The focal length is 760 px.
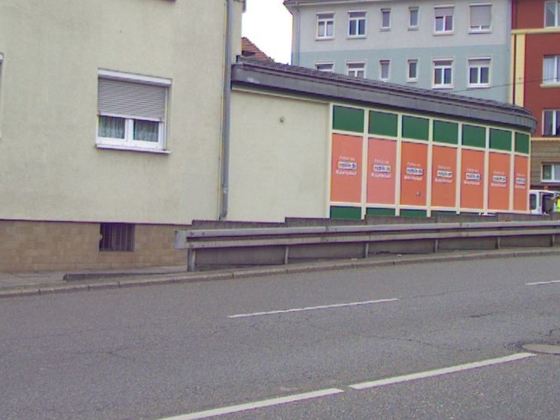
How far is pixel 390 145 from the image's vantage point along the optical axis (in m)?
19.1

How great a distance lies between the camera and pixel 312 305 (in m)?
9.55

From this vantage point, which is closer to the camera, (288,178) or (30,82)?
(30,82)

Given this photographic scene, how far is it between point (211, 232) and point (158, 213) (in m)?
1.83

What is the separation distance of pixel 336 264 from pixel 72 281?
531cm

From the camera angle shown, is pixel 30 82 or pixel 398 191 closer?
pixel 30 82

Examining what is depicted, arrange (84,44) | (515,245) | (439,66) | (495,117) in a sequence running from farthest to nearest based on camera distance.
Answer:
(439,66) > (495,117) > (515,245) > (84,44)

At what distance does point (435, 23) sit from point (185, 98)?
44030 millimetres

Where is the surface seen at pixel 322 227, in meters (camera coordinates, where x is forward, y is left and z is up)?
(15.13, -0.78, -0.31)

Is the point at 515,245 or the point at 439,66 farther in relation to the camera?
the point at 439,66

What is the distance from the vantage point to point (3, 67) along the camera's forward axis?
12.4 metres

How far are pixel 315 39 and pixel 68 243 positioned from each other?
139 feet

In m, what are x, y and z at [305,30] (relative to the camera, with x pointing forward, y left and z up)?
(53.69, -1.62, 12.04)

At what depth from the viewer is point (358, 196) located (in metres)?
18.4

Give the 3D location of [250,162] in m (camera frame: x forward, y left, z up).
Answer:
(16.27, 0.65, 0.98)

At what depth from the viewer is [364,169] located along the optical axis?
18540 mm

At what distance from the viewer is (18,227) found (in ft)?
41.9

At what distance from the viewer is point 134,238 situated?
47.2 ft

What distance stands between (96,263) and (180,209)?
2.17 m

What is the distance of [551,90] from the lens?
5052 cm

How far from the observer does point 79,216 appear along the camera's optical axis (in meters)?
13.6

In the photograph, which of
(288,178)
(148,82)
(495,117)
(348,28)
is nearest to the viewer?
(148,82)

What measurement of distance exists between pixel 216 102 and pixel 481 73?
148ft
